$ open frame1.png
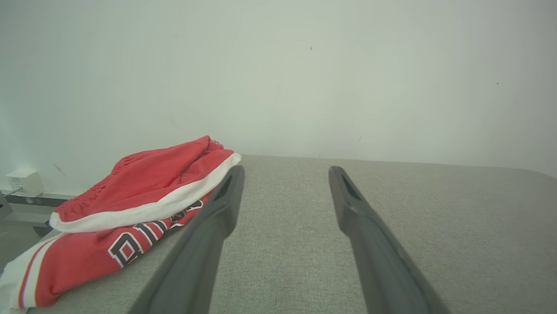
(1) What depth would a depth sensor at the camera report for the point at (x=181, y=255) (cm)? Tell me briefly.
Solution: Roughly 6.3 centimetres.
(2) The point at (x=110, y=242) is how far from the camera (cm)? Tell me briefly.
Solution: Roughly 20.1 centimetres.
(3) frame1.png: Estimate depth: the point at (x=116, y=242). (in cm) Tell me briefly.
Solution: It's about 20.3 centimetres away.
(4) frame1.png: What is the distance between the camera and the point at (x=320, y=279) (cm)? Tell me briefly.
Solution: It's roughly 21.8 centimetres from the lens.
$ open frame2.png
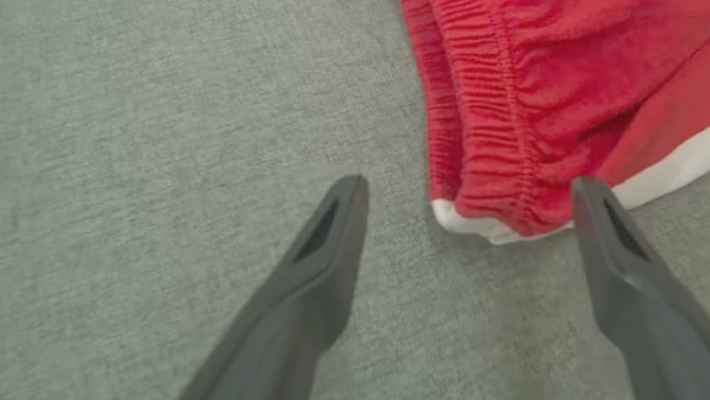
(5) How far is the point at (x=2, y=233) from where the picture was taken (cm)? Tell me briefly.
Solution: 14.8 centimetres from the camera.
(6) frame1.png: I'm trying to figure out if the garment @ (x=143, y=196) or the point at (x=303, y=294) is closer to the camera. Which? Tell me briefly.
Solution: I'd say the point at (x=303, y=294).
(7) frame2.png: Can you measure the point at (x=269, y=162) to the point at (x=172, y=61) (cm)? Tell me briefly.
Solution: Around 5.5 centimetres, point to point.
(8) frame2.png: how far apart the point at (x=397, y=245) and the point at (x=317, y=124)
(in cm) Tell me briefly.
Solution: They're about 4.7 centimetres apart.
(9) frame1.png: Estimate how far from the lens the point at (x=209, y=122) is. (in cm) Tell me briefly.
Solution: Estimated at 63.3 centimetres.
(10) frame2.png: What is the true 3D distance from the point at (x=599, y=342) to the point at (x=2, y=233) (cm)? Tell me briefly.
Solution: Somewhere around 15.7 centimetres.
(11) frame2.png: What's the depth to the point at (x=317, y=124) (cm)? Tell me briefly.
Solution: I'd say 15.8 centimetres.
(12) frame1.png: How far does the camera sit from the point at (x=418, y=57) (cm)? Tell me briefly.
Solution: Its depth is about 55.9 centimetres.
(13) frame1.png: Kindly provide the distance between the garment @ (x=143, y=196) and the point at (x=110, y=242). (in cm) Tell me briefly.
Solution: Close to 6.4 centimetres.
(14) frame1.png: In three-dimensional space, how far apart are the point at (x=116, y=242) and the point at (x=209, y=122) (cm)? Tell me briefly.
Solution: 48.1 centimetres or so.
